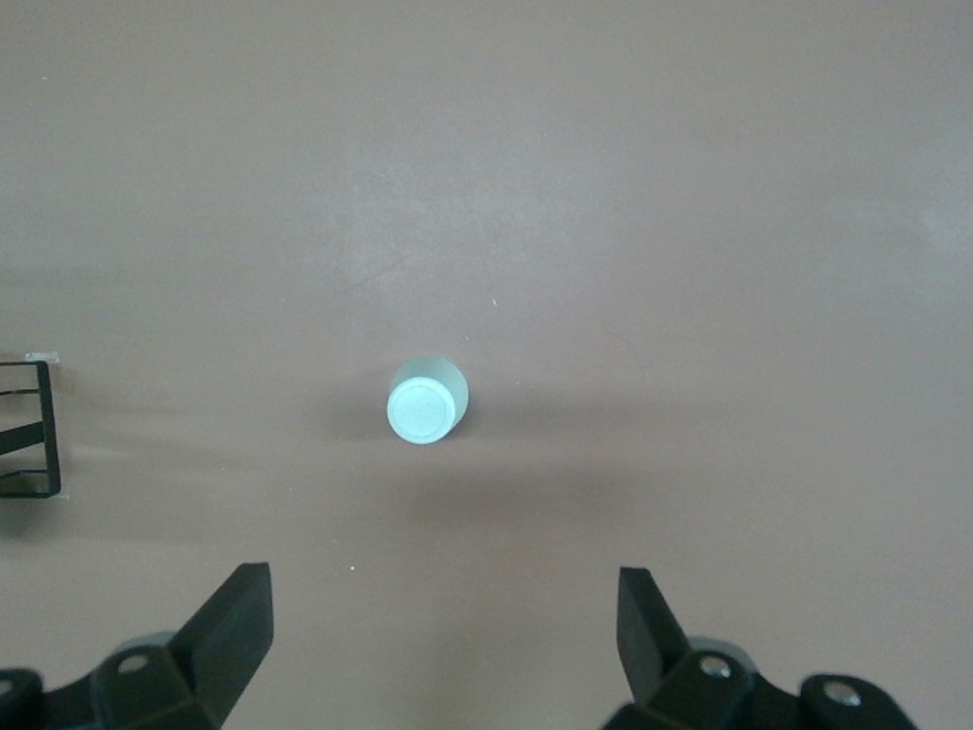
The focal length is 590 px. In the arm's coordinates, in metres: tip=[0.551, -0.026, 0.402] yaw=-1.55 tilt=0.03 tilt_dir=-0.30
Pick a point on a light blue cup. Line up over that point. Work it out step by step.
Light blue cup: pixel (431, 391)
Where the gripper would land: (471, 393)
Offset right in the picture ≈ -0.031 m
Offset up in the picture ≈ 0.013 m
Picture right, in the arm's axes = (cos(yaw), sin(yaw)) = (cos(-1.55), sin(-1.55)) = (0.021, -1.000)
Picture up, in the arm's axes = (-sin(yaw), cos(yaw)) = (1.000, 0.021)
Move = offset right × picture right + offset up × picture up = -0.031 × (0.021, -1.000) + 0.013 × (1.000, 0.021) = (0.012, 0.031) m
New position = tip + move = (0.551, -0.026) + (0.012, 0.031) = (0.563, 0.005) m
Length of the move = √(0.012² + 0.031²) = 0.033 m
Lined up before the move (within 0.02 m)? 0.033 ≥ 0.02, so no
